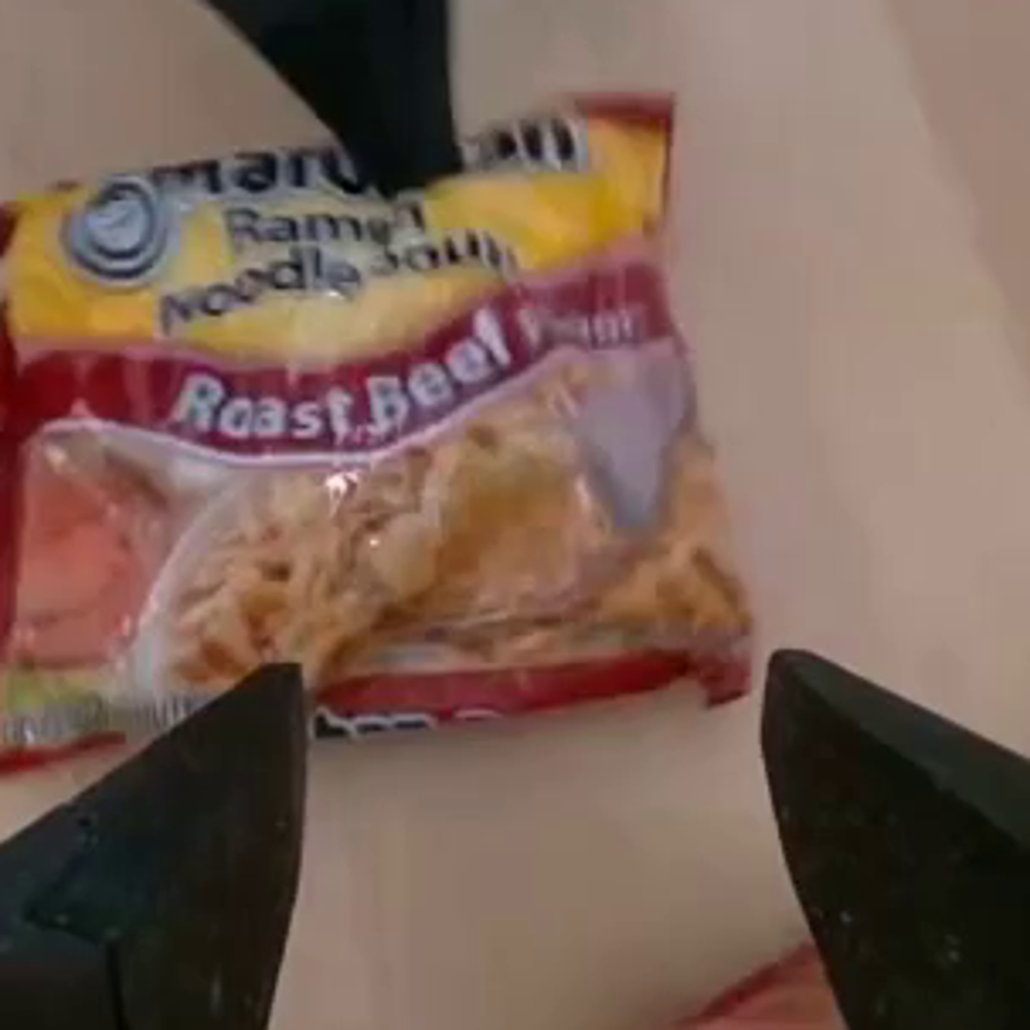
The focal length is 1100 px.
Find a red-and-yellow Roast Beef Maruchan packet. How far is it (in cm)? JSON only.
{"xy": [341, 440], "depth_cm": 20.2}
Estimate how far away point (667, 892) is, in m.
0.19
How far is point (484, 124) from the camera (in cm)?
23.6
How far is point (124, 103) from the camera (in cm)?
24.7
